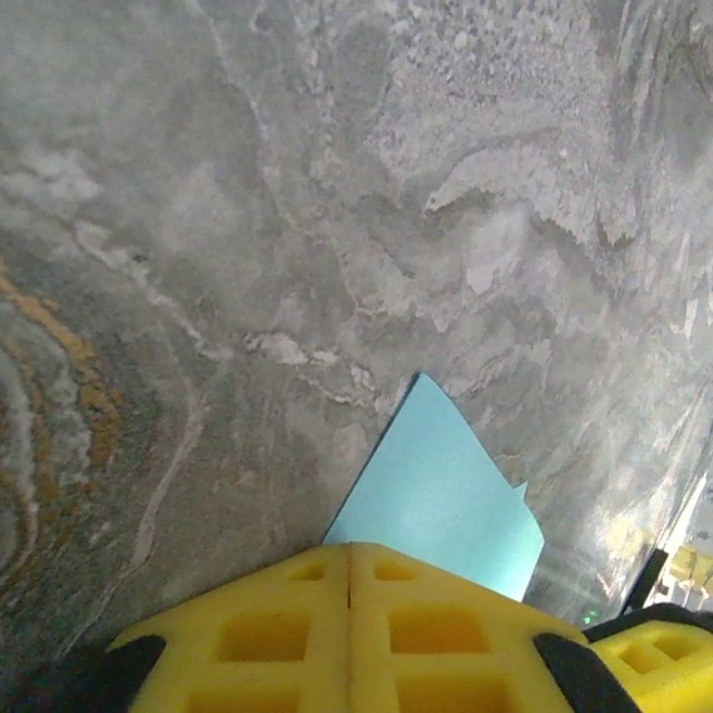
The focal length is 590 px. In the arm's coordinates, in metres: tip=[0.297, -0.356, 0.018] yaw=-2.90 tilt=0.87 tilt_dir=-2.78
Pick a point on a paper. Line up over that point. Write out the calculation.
Paper: pixel (449, 498)
Spot straight below the gripper: (329, 567)
Gap right in the picture ≈ 0.038 m
Gap up in the picture ≈ -0.006 m (as if seen from straight overhead; perspective puts the point's pixel above the landing spot)
Picture right, in the arm's axes = (cos(yaw), sin(yaw)) = (cos(-2.90), sin(-2.90)) = (-0.971, -0.239)
Picture up, in the arm's axes = (-sin(yaw), cos(yaw)) = (0.239, -0.971)
Move = gap right * picture right + gap up * picture up = 0.038 * (-0.971, -0.239) + (-0.006) * (0.239, -0.971) = (-0.038, -0.003) m
Goal = tip + move = (0.297, -0.356) + (-0.038, -0.003) = (0.259, -0.359) m
Length of the move = sqrt((-0.038)^2 + (-0.003)^2) = 0.038 m
Lined up already (within 0.02 m)? 0.038 >= 0.02, so no
